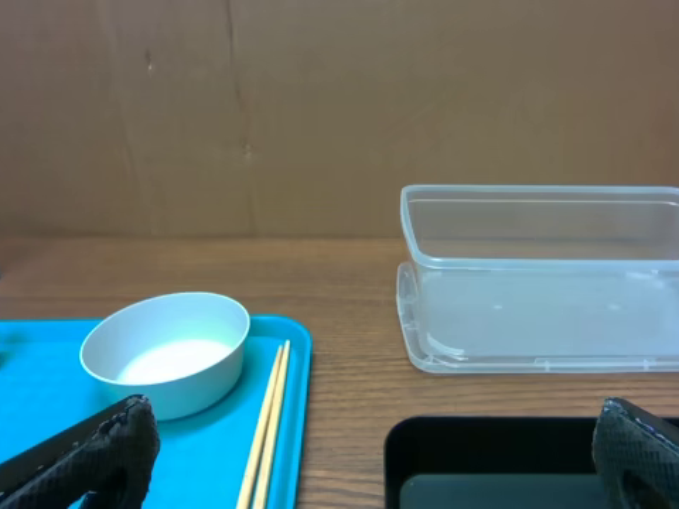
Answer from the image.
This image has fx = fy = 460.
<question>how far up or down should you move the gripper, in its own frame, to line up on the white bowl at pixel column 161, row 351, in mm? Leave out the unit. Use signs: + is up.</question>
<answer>-170</answer>
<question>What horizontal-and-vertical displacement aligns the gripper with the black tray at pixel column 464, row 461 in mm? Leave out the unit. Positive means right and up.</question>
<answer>(56, -168)</answer>
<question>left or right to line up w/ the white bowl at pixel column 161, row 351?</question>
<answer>left</answer>
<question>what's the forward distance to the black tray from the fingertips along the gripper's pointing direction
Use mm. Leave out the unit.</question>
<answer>136</answer>
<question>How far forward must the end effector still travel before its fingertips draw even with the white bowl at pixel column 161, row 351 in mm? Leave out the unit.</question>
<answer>251</answer>
